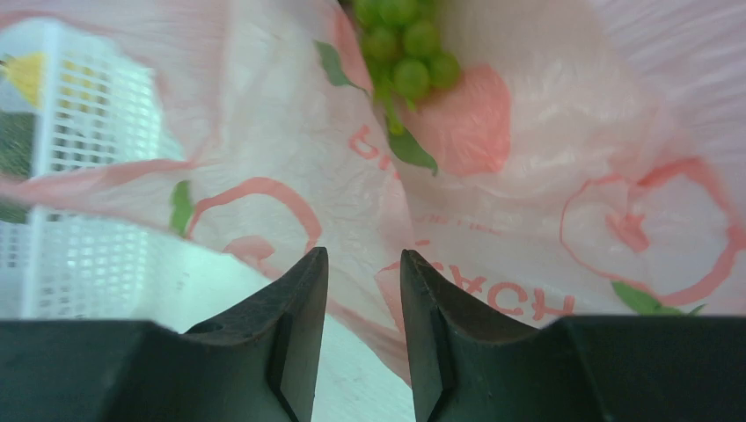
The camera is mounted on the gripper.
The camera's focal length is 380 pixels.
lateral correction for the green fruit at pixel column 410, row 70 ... Right
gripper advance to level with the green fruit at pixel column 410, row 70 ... 10 cm
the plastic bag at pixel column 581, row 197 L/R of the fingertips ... Right
